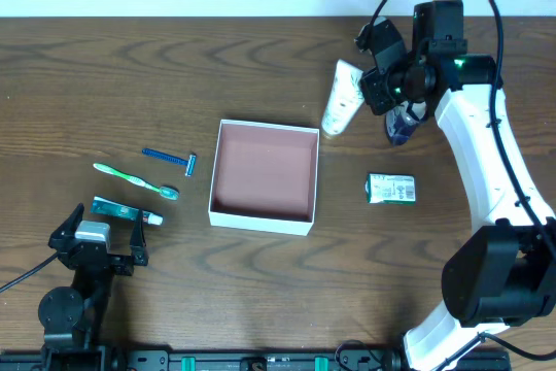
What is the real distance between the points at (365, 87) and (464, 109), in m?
0.218
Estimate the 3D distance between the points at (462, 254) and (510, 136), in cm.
13.8
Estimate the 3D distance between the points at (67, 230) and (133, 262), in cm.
11.3
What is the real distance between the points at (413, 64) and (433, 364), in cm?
41.9
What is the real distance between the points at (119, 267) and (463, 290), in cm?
45.7
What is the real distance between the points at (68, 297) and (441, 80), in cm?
52.5
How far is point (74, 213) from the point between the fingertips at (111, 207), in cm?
5.8
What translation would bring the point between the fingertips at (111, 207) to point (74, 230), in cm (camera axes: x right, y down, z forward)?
-5.8, 3.6, -0.6
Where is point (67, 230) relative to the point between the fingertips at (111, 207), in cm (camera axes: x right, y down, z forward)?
-5.4, 3.2, -5.1
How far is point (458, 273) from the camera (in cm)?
49.0
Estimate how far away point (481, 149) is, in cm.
49.3
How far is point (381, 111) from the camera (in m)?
0.728
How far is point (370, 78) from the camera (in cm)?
71.4
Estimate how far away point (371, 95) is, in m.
0.720
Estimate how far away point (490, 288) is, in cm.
45.8
